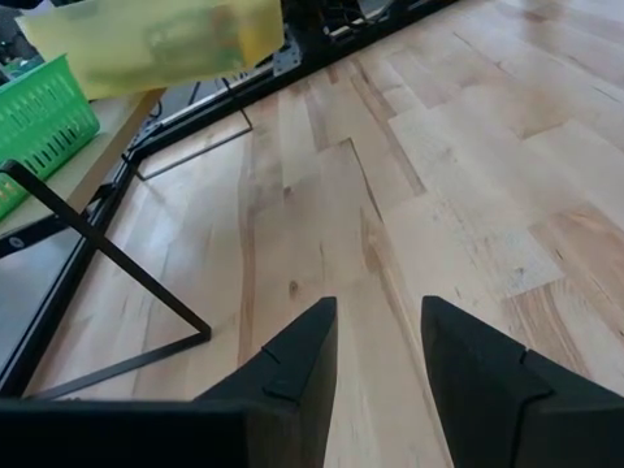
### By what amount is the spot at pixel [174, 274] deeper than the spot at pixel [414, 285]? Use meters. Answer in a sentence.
With the spot at pixel [414, 285] set to zero depth, the spot at pixel [174, 274] sits at 0.153 m.

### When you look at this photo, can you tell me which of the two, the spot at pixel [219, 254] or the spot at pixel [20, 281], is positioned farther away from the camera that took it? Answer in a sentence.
Between the spot at pixel [219, 254] and the spot at pixel [20, 281], the one lying at greater depth is the spot at pixel [20, 281].

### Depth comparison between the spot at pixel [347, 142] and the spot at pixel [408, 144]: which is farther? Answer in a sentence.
Out of the spot at pixel [347, 142] and the spot at pixel [408, 144], the one further from the camera is the spot at pixel [347, 142].

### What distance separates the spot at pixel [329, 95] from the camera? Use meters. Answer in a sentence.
Measured from the camera, the spot at pixel [329, 95] is 0.598 m away.

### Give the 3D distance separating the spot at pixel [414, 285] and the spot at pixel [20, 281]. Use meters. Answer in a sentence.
Taking depth into account, the spot at pixel [414, 285] and the spot at pixel [20, 281] are 0.512 m apart.

